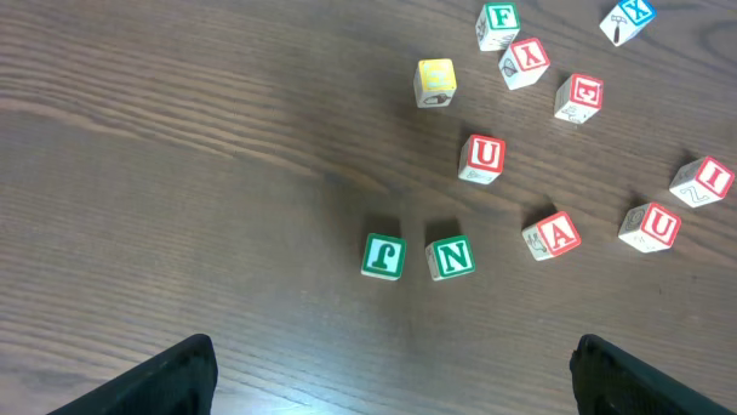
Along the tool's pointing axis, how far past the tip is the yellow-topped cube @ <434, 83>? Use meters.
About 0.288 meters, forward only.
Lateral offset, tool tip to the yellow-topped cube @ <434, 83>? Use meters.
My estimate is 0.038 meters right.
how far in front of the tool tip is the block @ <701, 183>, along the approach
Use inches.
Around 9.9 inches forward.
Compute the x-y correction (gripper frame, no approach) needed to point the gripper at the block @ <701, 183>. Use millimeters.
Shift 274 millimeters right and 51 millimeters down.
